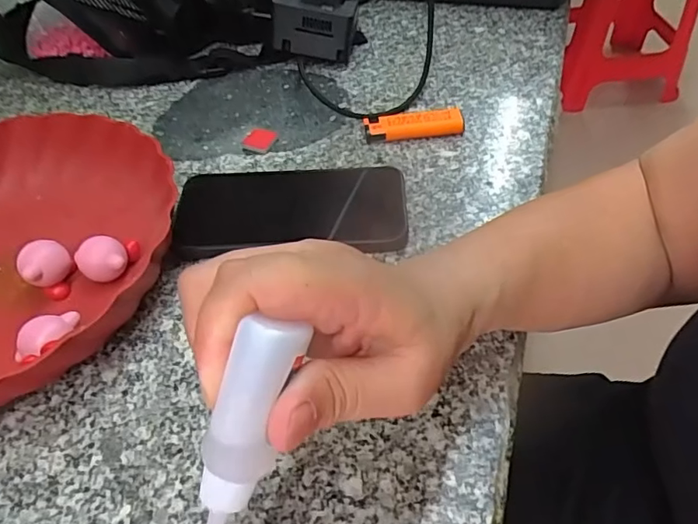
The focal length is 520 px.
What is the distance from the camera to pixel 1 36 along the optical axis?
52.2cm

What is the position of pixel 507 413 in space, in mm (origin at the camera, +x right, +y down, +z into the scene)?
(81, 78, 266)

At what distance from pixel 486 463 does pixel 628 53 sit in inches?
73.65

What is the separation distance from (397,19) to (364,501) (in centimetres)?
50.8

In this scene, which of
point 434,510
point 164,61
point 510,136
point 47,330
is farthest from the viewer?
point 164,61

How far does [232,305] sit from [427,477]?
0.151 m

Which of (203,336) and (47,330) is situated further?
(47,330)

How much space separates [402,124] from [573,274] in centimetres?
20.8

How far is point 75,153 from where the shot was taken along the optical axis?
1.292ft

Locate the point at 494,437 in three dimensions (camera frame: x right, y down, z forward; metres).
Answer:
(0.073, 0.088, 0.258)

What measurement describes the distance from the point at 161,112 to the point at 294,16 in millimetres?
152

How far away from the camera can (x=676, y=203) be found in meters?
0.275

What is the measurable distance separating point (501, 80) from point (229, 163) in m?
0.258

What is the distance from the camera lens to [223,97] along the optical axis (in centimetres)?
48.6

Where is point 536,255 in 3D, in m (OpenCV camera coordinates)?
(0.091, -0.003, 0.250)

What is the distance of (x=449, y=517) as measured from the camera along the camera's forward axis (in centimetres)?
23.5

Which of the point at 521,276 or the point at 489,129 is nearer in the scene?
the point at 521,276

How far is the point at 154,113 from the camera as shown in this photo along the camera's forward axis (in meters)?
0.478

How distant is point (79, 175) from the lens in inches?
15.55

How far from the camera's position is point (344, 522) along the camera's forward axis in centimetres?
23.7

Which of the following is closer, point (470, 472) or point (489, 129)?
point (470, 472)

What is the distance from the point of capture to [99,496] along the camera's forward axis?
252 mm

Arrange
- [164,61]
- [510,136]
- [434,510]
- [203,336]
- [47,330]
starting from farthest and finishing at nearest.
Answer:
[164,61] > [510,136] > [47,330] > [434,510] > [203,336]
